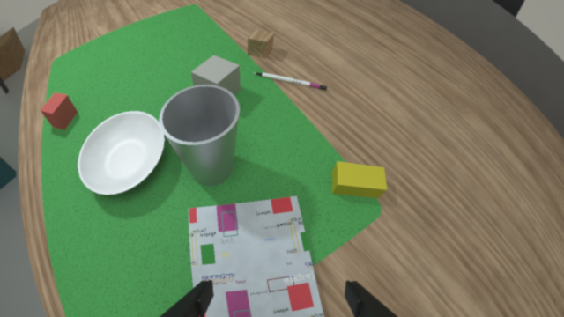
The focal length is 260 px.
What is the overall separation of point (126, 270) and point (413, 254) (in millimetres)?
319

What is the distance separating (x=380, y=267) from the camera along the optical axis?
0.248 meters

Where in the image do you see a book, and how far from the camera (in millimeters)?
[254, 259], 235 millimeters

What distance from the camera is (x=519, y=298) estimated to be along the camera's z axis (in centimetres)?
21.8

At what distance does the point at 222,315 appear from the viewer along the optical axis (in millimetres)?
201

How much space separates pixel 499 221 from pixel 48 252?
2.057 ft

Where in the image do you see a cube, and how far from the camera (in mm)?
(218, 74), 318 mm

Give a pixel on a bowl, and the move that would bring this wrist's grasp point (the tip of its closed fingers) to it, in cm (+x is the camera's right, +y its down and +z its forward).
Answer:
(121, 152), offset (-20.8, -6.9, 18.2)

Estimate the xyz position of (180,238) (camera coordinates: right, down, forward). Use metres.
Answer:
(-0.107, 0.084, 0.246)

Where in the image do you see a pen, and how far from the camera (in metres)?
(293, 80), 0.387 metres

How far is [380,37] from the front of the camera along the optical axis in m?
0.525

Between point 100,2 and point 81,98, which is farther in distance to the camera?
point 100,2

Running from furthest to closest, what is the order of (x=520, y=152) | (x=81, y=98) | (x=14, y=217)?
1. (x=14, y=217)
2. (x=520, y=152)
3. (x=81, y=98)

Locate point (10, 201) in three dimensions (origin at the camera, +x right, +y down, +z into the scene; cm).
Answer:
(-163.7, 25.7, 90.0)

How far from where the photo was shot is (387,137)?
0.350m

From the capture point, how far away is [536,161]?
14.65 inches

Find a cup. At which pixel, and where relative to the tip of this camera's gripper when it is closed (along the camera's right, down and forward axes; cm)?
[203, 123], offset (-8.6, -10.0, 16.5)

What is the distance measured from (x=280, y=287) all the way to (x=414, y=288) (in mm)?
152

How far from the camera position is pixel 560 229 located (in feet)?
0.925

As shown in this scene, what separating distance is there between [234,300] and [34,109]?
498 mm

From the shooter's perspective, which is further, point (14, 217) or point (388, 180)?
point (14, 217)

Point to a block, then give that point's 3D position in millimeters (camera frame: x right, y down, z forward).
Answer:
(359, 180), at (87, 24, 278)

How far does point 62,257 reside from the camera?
8.16 inches
